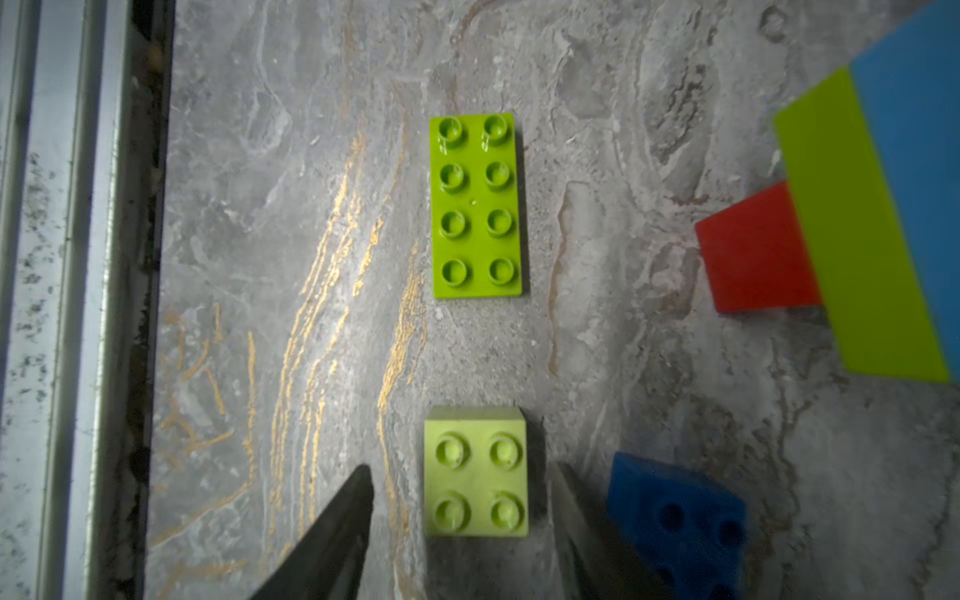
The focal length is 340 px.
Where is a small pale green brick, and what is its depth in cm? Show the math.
Location: (476, 483)
Endpoints: (423, 472), (527, 472)
Size in pixels = 527 − 423 = 104 px
Real size ≈ 3.2 cm
Distance = focal length × real size / size in pixels = 340 × 3.2 / 104 = 10.5 cm
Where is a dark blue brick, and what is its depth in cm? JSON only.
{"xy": [681, 523], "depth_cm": 9.7}
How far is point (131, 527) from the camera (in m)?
0.13
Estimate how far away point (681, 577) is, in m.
0.10
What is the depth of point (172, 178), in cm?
13.6
